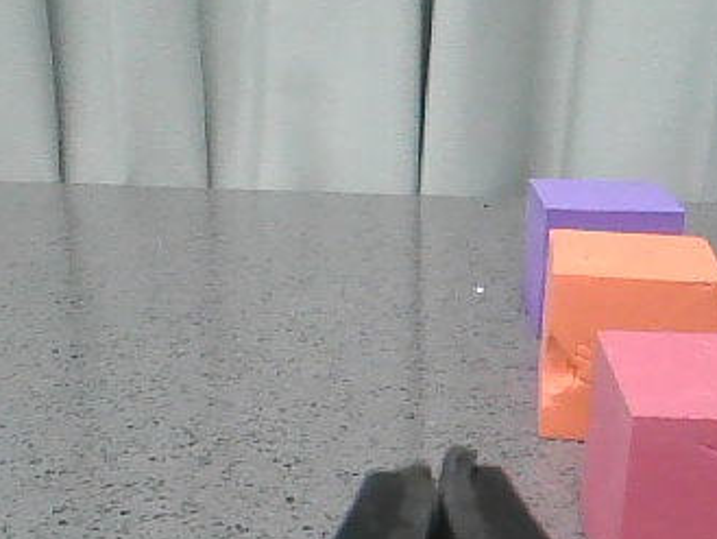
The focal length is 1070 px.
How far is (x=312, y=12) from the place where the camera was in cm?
69.8

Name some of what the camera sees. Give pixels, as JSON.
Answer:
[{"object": "orange cube", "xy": [628, 332]}, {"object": "purple cube", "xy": [598, 217]}]

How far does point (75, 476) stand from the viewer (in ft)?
1.137

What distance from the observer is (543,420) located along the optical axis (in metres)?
0.369

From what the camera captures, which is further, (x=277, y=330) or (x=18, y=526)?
(x=277, y=330)

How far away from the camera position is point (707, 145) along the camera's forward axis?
695 millimetres

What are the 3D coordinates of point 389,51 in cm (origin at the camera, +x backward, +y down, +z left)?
(-69.0, -14.0, -2.0)

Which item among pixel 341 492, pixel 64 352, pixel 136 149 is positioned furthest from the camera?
pixel 136 149

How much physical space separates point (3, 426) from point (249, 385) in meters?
0.088

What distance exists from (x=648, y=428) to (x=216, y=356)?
0.228m

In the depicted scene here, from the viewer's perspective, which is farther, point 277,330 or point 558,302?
point 277,330

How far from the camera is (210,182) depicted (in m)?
0.732

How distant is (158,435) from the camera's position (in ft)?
1.230

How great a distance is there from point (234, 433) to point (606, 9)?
0.435 m

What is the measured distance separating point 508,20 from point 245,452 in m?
0.422

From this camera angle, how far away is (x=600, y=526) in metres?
0.287

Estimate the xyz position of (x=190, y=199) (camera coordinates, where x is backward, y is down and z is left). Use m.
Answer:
(-0.695, -0.044, 0.107)

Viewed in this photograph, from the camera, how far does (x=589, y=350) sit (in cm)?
35.6
